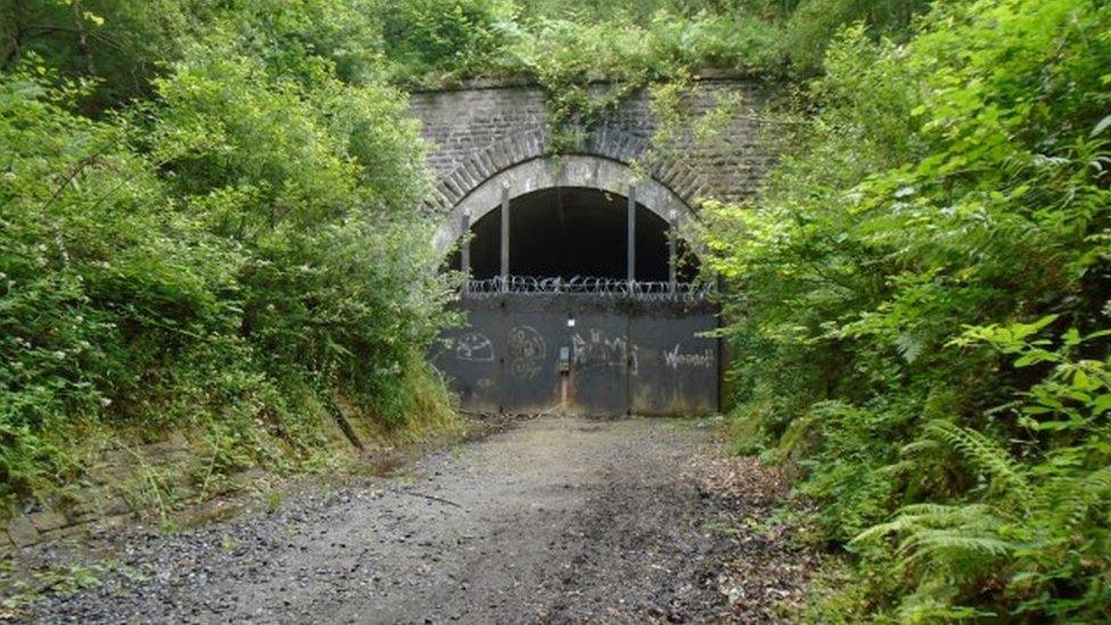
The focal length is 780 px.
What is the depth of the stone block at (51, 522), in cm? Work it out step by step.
Edge pixels: (33, 524), (65, 516)
Actual span ≈ 19.5 cm
Apparent span = √((65 - 33)² + (524 - 516)²) = 33 px
Distance = focal length · actual span / apparent span = 780 · 19.5 / 33 = 460.9 cm
